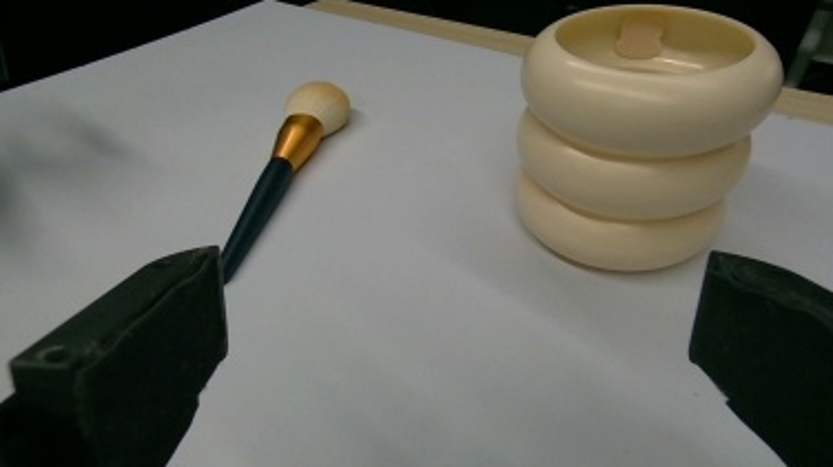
To push the cream ribbed holder at (652, 76) off the nearer of the photo's left and right edges, which side of it do I poke, right or left? Format: JSON
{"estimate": "left"}
If each were laid down on its own shelf, which would need the longer shelf, the gold ferrule or the cream ribbed holder at (652, 76)? Format: JSON
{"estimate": "the cream ribbed holder"}
